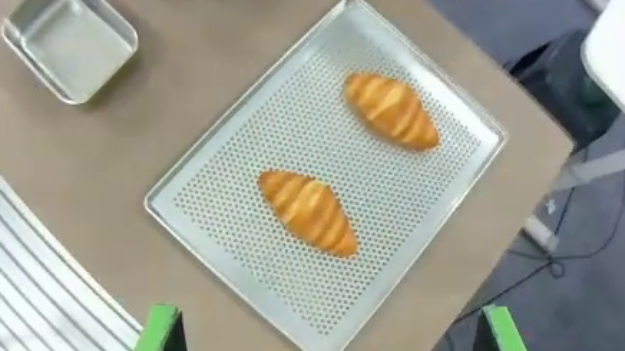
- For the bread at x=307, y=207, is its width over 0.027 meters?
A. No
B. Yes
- B. Yes
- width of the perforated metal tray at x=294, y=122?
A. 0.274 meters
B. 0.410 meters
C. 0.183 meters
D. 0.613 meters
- B. 0.410 meters
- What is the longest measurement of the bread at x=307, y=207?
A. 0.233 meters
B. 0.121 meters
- B. 0.121 meters
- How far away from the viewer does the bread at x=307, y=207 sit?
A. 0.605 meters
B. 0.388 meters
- A. 0.605 meters
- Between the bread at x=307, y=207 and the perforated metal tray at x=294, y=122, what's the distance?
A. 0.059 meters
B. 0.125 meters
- B. 0.125 meters
